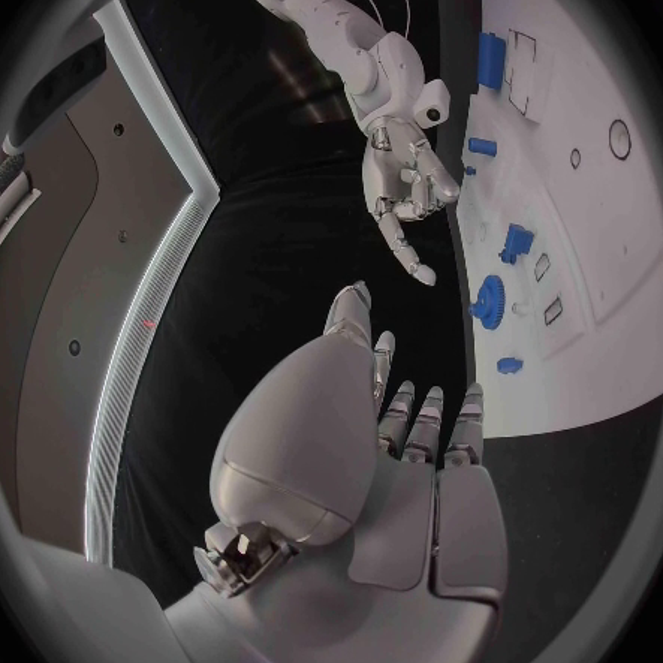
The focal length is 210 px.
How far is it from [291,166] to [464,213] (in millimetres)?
1300

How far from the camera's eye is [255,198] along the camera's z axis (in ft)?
4.201

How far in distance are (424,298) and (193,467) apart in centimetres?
114.3

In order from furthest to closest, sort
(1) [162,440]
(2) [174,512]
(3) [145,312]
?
(3) [145,312], (1) [162,440], (2) [174,512]

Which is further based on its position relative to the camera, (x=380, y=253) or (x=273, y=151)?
(x=273, y=151)

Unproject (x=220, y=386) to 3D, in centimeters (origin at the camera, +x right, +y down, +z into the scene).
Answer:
(-50.2, 20.5, 84.2)

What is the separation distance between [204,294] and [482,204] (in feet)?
4.289

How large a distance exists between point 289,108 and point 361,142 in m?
0.466

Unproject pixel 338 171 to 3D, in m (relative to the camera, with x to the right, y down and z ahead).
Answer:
(0.050, -0.788, 1.115)

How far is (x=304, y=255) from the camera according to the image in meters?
0.946

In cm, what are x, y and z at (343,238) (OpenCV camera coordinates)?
(5.6, -34.3, 91.1)

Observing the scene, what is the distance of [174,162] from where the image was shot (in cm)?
105.7

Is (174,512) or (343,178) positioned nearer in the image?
(174,512)

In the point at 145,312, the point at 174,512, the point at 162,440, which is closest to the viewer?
the point at 174,512

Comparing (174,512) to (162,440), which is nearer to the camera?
(174,512)

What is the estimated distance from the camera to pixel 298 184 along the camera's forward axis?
1179 millimetres

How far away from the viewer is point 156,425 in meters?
0.874

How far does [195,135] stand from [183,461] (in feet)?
5.967

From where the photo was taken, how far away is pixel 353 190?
1.011 meters

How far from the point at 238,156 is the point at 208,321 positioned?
1044mm

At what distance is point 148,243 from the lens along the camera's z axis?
1.068m

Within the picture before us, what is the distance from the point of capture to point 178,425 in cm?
83.8

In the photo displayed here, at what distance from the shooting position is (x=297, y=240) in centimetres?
99.6
